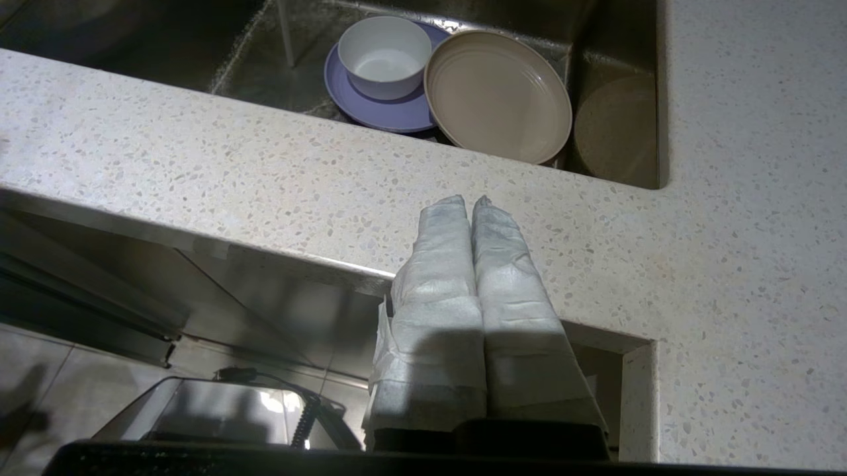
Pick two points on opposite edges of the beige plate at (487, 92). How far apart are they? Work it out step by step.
Physical size ≈ 17.7 cm
Edges: (424, 78), (571, 111)
Apparent size = √((571 − 424)² + (111 − 78)²) = 151 px
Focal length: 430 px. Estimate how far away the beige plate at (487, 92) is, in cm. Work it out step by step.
Distance from the camera = focal length × physical size ÷ apparent size = 430 × 17.7 ÷ 151 = 50.4 cm
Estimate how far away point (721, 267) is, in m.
0.245
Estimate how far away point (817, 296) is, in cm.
24.1
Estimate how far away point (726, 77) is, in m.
0.300
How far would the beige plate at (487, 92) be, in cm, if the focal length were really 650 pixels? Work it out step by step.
Distance from the camera = focal length × physical size ÷ apparent size = 650 × 17.7 ÷ 151 = 76.2 cm
